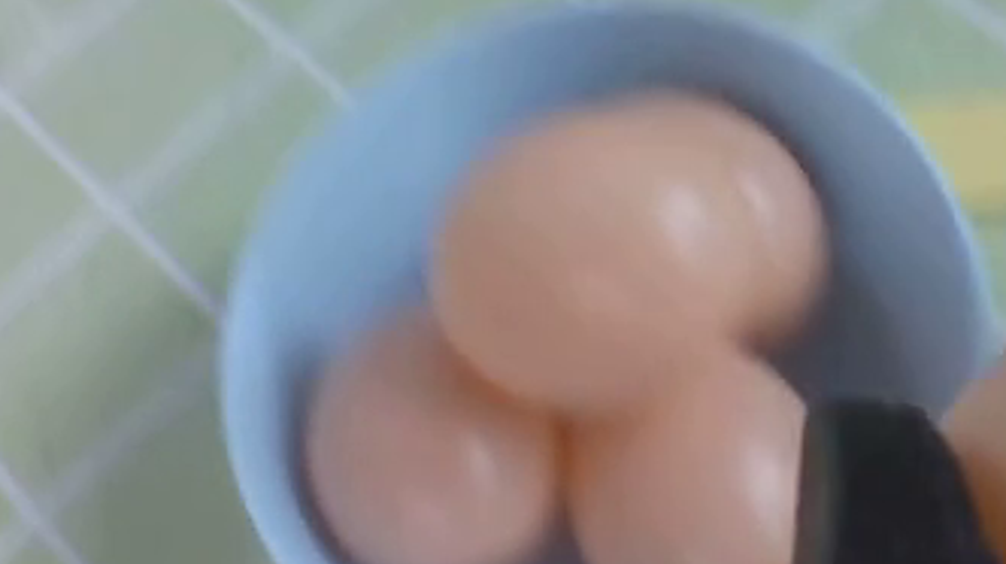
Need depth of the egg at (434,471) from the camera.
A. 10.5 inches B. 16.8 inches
A. 10.5 inches
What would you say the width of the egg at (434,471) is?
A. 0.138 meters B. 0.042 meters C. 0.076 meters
B. 0.042 meters
